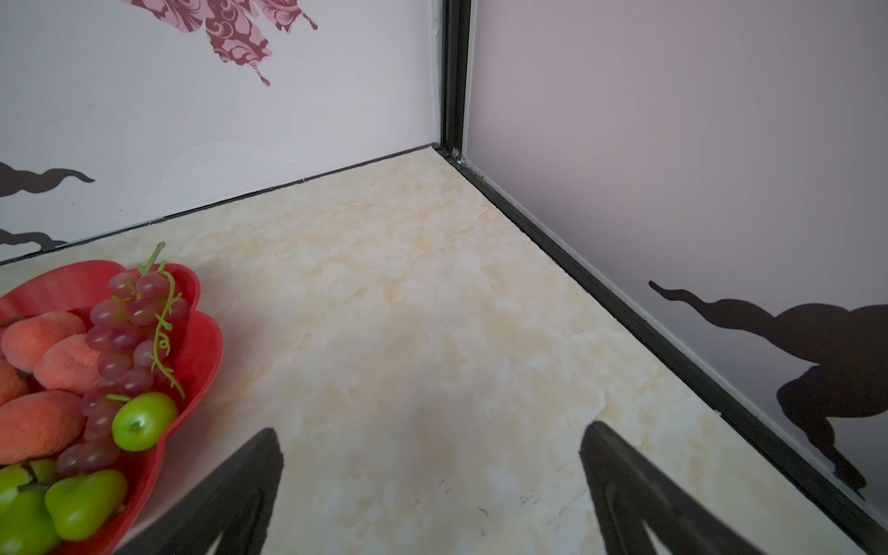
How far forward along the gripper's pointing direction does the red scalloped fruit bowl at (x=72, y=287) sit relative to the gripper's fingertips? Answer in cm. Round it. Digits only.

16

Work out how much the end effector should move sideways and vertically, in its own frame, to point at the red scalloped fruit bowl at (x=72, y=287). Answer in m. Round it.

0.30 to the left; 0.04 down

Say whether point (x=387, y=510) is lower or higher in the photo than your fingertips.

lower

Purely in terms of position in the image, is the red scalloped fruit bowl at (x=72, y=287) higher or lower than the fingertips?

higher

